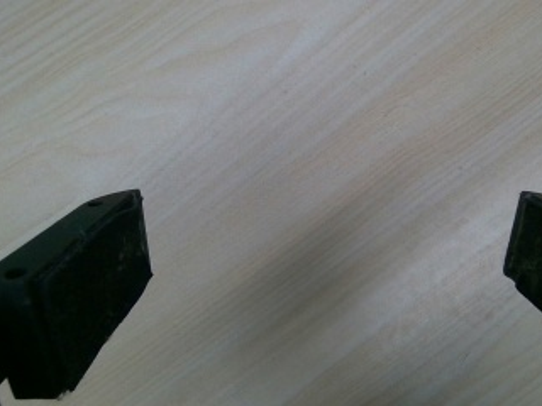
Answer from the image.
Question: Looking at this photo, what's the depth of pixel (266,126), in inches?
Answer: 6.4 in

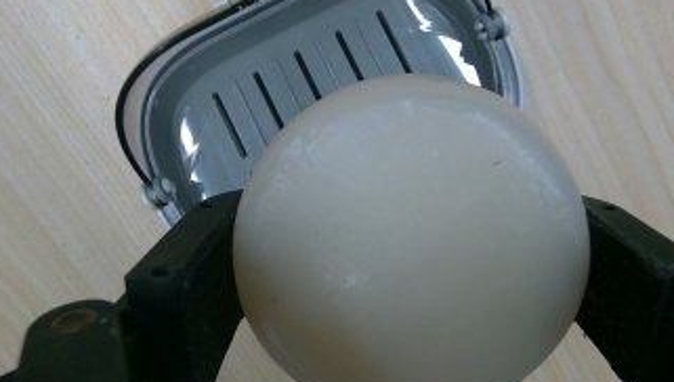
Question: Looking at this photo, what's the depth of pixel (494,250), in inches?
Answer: 3.0 in

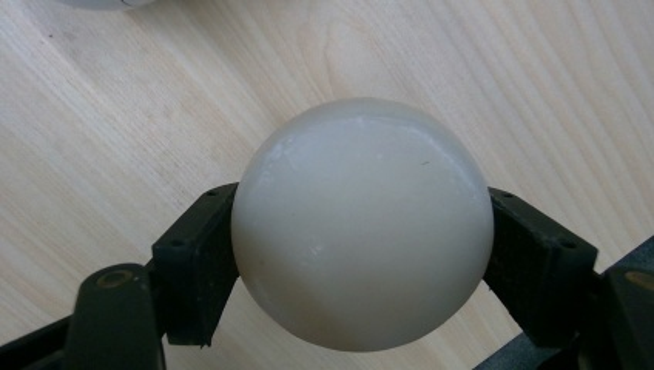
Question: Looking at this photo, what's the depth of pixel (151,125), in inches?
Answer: 6.3 in

